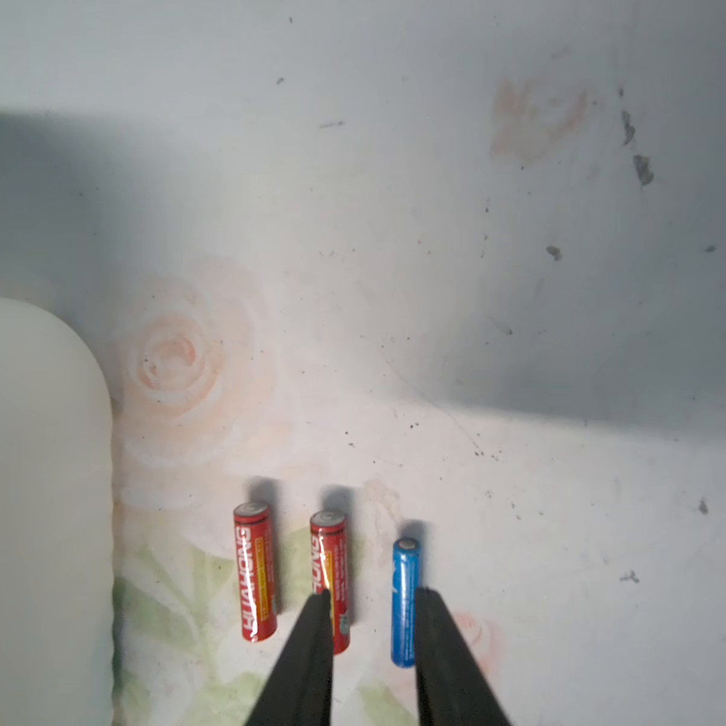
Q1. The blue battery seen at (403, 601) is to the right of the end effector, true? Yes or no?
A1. yes

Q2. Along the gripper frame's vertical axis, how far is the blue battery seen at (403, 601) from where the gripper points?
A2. down by 4.8cm

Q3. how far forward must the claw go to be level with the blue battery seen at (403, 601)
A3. approximately 3.5cm

